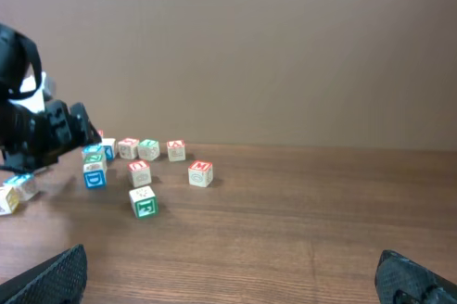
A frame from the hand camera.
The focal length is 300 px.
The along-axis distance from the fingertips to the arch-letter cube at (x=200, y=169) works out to 35.5 cm.
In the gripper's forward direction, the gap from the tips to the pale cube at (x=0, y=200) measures 27.1 cm.
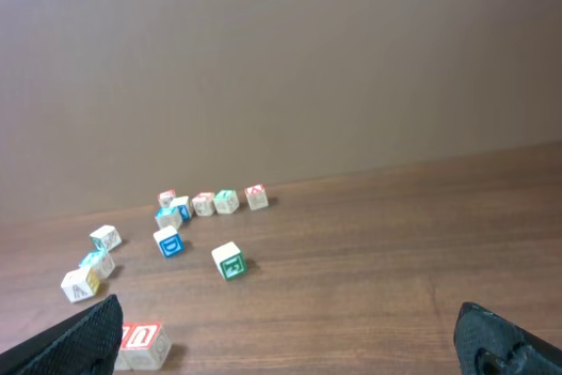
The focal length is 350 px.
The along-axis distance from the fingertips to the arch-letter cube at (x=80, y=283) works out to 27.5 cm.
